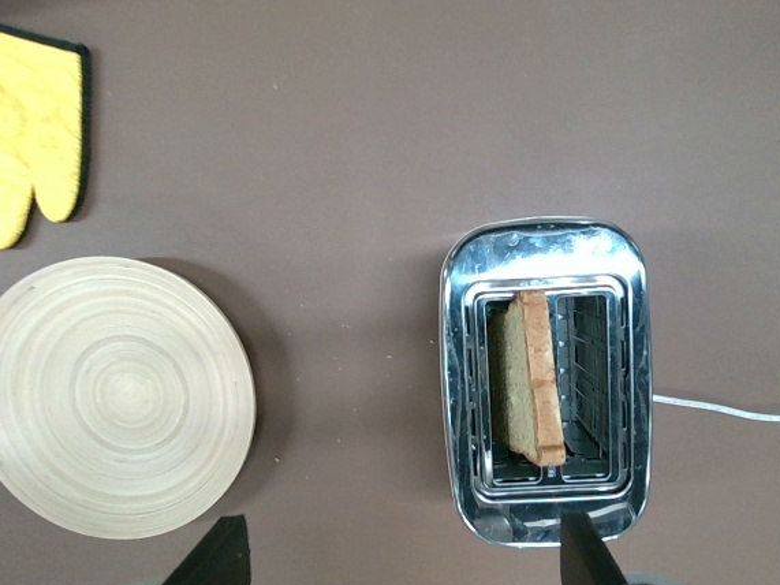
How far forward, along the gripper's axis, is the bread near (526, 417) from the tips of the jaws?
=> 195 mm
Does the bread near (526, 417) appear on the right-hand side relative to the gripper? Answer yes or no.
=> yes
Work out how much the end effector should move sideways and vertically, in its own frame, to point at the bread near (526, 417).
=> 71 mm to the right and 23 mm down
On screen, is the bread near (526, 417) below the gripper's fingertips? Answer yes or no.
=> no
